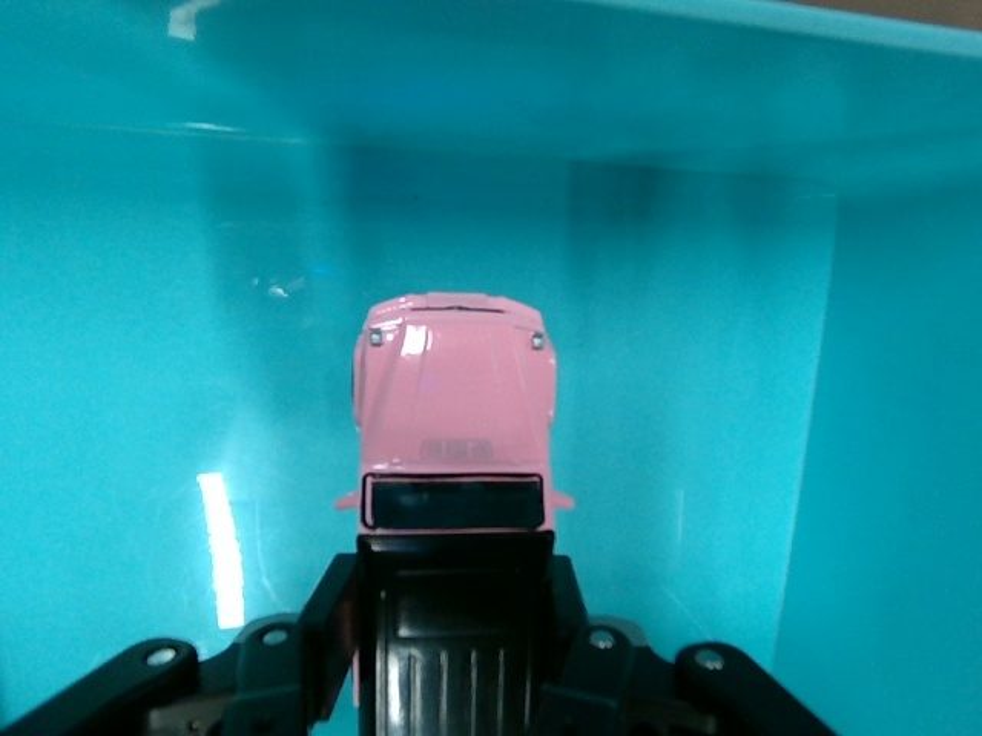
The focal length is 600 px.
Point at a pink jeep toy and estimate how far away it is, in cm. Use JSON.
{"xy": [454, 368], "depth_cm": 15.2}
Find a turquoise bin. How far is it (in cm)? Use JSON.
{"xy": [728, 192], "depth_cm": 21.8}
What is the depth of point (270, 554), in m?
0.202
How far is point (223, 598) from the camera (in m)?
0.201
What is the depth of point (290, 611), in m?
0.207
